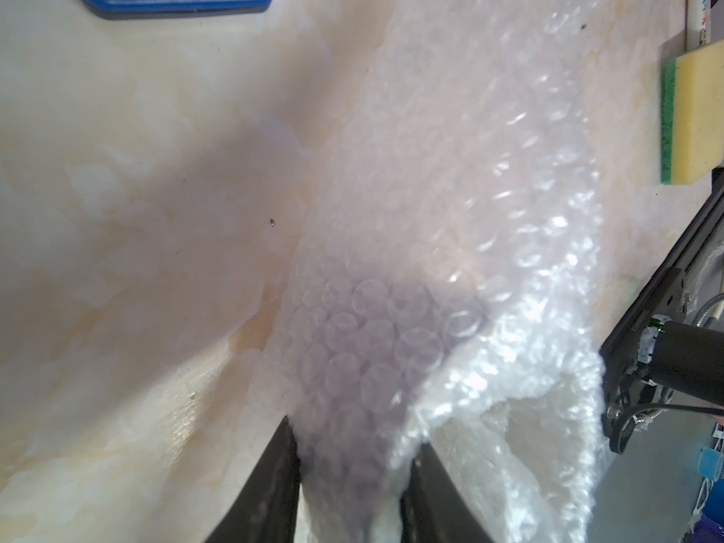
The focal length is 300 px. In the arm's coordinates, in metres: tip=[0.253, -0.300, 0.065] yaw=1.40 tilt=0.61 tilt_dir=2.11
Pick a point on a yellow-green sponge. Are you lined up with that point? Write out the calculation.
Yellow-green sponge: pixel (695, 108)
Spot straight below the gripper: (289, 370)
Offset right in the image ≈ 0.392 m
Offset up in the image ≈ 0.168 m
Image right, in the arm's axes = (cos(yaw), sin(yaw)) = (cos(1.40), sin(1.40)) = (0.170, 0.985)
Image up, in the arm's axes = (-sin(yaw), cos(yaw)) = (-0.985, 0.170)
Move = offset right * image right + offset up * image up = 0.392 * (0.170, 0.985) + 0.168 * (-0.985, 0.170) = (-0.099, 0.415) m
Target = tip + move = (0.253, -0.300) + (-0.099, 0.415) = (0.154, 0.115) m
Distance to move = sqrt((-0.099)^2 + 0.415^2) = 0.427 m
Lined up (within 0.02 m)? 0.427 >= 0.02, so no
